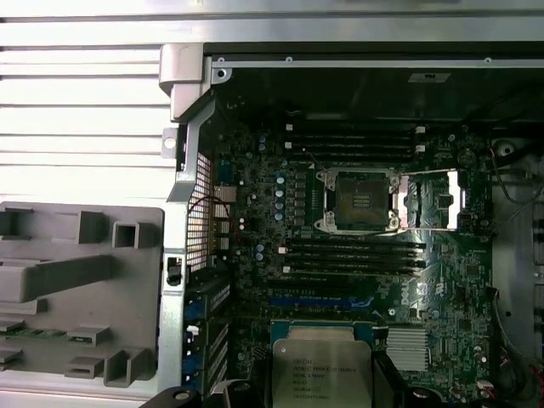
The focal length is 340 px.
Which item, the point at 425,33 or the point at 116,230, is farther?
the point at 425,33

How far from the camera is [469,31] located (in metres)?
0.400

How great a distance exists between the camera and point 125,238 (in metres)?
0.383

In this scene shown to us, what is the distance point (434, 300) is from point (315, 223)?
0.504ft

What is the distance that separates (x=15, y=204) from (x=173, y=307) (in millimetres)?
325

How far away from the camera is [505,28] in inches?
15.64

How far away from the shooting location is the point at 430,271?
0.366 metres

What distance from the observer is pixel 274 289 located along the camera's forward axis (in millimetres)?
376

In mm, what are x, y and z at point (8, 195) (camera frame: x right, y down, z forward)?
(-344, -16, 433)

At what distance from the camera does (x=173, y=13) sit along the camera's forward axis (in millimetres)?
429

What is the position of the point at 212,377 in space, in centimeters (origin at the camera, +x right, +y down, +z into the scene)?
(-5.4, 15.2, 29.9)

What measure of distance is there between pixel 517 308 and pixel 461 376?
0.099 metres

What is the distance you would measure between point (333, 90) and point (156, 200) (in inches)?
9.87

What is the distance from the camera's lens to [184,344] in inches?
9.29

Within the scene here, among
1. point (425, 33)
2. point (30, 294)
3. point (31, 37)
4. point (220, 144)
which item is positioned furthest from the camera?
point (31, 37)

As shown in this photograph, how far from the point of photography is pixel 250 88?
28.7 cm

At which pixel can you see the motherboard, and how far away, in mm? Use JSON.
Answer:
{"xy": [280, 254], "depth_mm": 372}

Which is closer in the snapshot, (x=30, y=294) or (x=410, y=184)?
(x=30, y=294)
